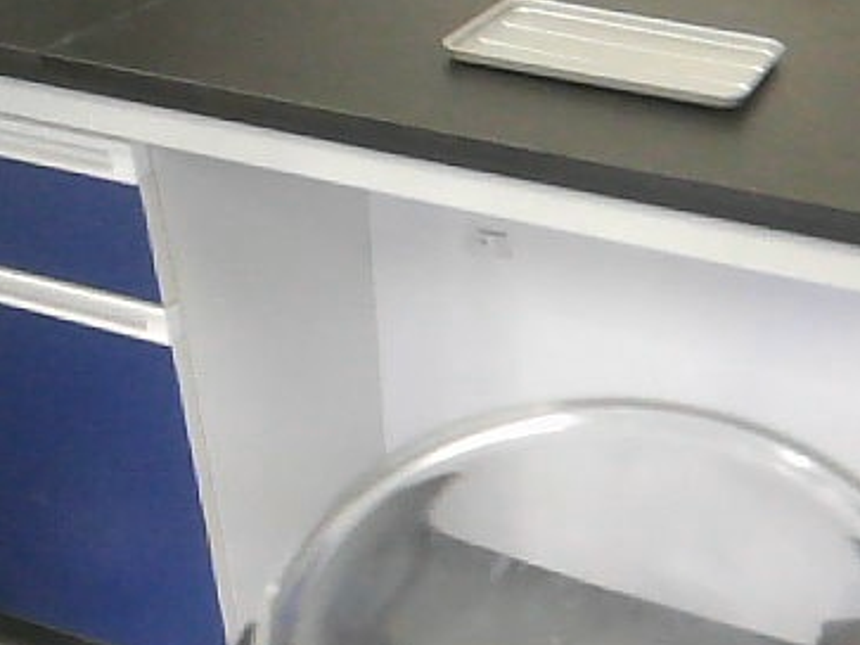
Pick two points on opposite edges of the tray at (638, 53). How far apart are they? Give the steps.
Real size ≈ 24.5 cm
Edges: (466, 24), (765, 76)
Size in pixels = sqrt((765 - 466)^2 + (76 - 24)^2) = 303 px
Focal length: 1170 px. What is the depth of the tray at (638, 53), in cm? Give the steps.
Depth = focal length * real size / size in pixels = 1170 * 24.5 / 303 = 94.6 cm
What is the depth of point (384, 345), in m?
1.383
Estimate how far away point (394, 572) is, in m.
0.108
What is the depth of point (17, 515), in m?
1.226
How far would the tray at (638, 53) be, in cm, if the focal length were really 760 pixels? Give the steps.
Depth = focal length * real size / size in pixels = 760 * 24.5 / 303 = 61.5 cm
